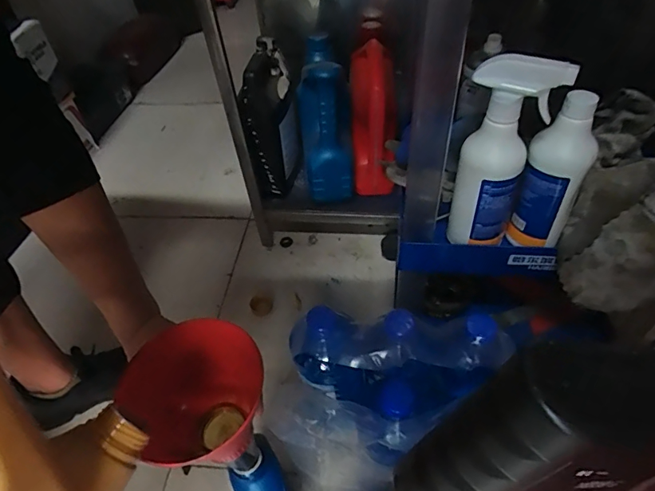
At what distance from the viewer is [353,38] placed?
98.1cm

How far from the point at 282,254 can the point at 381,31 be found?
0.55 meters

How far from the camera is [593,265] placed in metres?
0.53

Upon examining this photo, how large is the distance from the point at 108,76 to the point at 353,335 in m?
1.64

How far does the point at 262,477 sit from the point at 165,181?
1315mm

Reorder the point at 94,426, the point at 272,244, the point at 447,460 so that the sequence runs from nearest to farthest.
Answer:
1. the point at 447,460
2. the point at 94,426
3. the point at 272,244

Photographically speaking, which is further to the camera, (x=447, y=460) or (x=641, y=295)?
(x=641, y=295)

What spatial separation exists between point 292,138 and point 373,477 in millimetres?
719

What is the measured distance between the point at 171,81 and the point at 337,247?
5.060 feet

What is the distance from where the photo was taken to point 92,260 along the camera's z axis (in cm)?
46.0

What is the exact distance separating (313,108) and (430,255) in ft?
1.53

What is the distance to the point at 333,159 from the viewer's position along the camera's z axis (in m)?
0.93

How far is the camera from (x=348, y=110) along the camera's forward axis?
0.94 metres

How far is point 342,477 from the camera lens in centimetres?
62.7

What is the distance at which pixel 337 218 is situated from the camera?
1.00 meters

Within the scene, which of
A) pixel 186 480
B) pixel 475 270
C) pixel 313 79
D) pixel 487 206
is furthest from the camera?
pixel 313 79

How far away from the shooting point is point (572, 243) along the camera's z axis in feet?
1.75

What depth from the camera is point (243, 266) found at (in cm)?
104.7

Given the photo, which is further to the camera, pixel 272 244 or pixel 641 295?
pixel 272 244

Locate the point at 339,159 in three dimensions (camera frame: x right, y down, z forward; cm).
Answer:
(2.5, -18.3, 94.0)

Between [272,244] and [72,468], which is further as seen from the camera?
[272,244]

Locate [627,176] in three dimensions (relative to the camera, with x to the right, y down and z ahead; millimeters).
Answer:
(383, -88, 569)

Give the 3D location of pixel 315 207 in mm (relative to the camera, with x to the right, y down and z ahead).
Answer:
(-27, -85, 1001)
